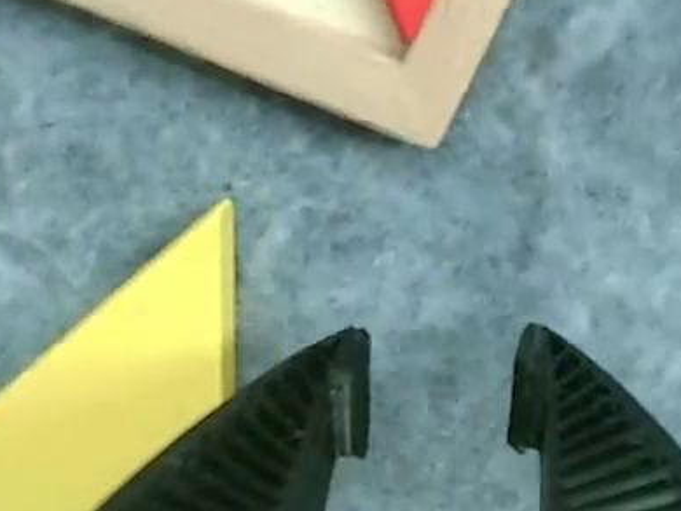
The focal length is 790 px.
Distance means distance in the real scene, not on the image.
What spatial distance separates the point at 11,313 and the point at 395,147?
7.1 cm

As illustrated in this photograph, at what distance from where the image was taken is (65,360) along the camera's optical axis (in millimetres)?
135

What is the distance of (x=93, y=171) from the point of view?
0.127 m

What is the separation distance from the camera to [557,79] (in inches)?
4.42

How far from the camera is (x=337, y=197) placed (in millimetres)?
124

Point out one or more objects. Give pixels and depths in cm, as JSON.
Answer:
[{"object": "yellow triangle", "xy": [86, 395], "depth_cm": 13.7}]

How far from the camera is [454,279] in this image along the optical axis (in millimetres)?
128

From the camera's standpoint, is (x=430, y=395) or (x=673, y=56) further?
(x=430, y=395)

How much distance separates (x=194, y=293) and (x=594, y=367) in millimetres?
62

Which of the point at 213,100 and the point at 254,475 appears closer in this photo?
the point at 254,475

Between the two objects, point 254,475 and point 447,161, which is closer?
point 254,475

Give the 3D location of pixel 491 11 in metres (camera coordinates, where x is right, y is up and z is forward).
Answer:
(0.020, 0.033, 0.102)

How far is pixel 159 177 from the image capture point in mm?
126

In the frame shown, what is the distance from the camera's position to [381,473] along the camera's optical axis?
0.145m

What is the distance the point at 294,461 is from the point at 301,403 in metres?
0.011

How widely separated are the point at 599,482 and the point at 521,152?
1.97 inches

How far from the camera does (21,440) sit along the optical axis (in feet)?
0.466

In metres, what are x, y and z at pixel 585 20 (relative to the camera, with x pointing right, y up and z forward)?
(0.035, 0.034, 0.109)
